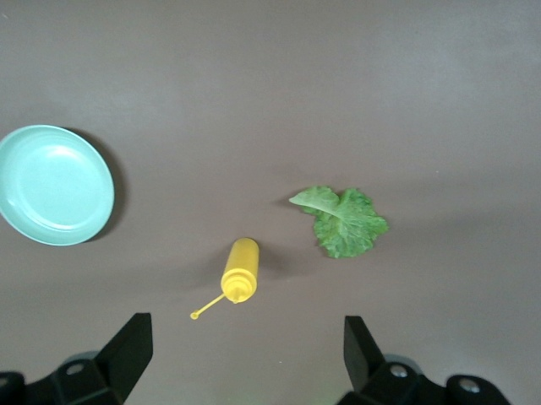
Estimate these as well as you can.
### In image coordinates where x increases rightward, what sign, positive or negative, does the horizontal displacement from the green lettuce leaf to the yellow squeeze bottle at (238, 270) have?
negative

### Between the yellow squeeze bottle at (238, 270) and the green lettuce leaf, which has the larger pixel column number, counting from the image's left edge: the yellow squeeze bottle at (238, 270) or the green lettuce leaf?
the green lettuce leaf

